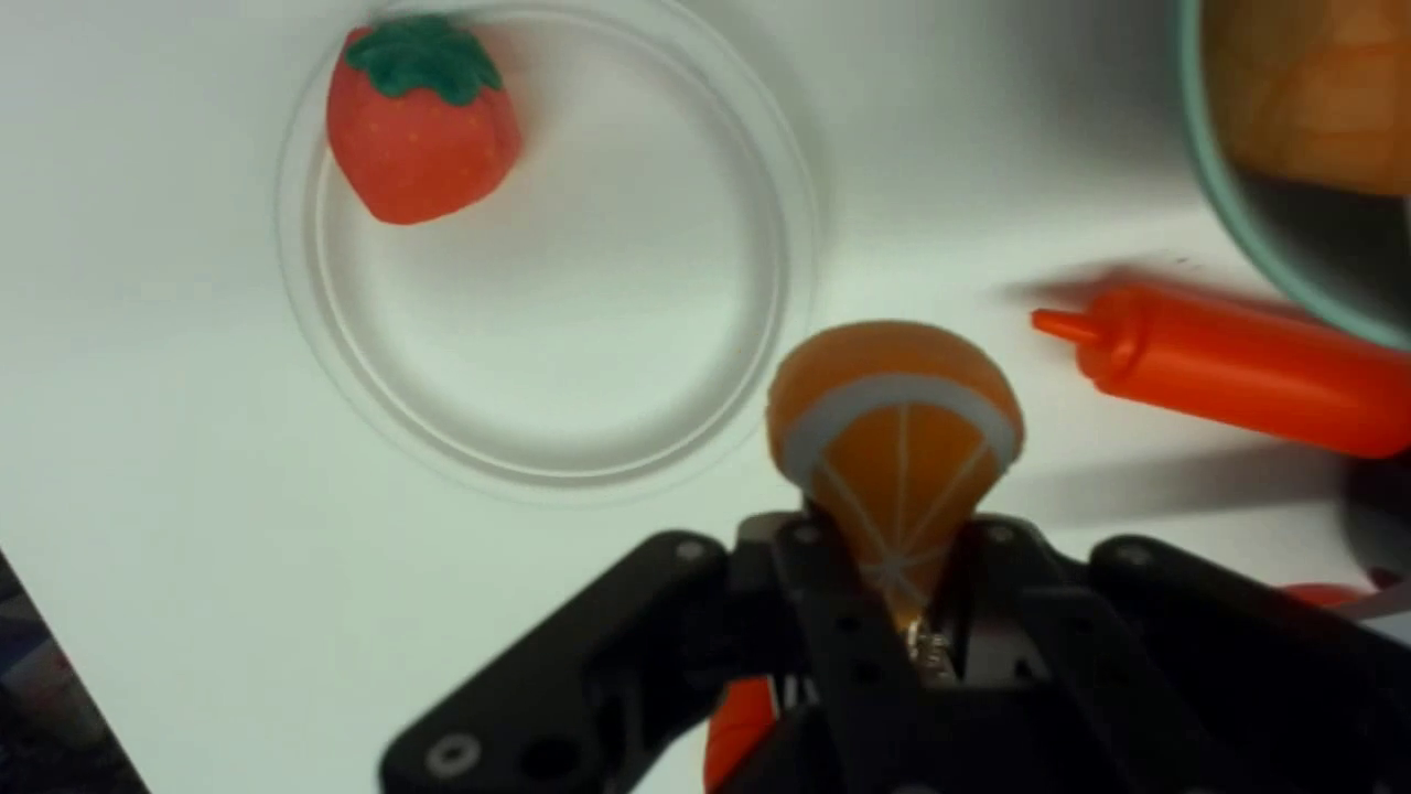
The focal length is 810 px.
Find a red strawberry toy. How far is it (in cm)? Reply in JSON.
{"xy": [423, 143], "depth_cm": 21.8}
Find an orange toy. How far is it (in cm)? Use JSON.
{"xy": [895, 442], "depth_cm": 13.6}
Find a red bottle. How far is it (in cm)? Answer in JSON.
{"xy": [1246, 365], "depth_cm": 23.8}
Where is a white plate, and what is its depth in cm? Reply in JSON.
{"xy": [552, 342], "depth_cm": 28.4}
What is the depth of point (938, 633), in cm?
14.0
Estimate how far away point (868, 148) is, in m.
0.248
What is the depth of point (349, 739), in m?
0.384
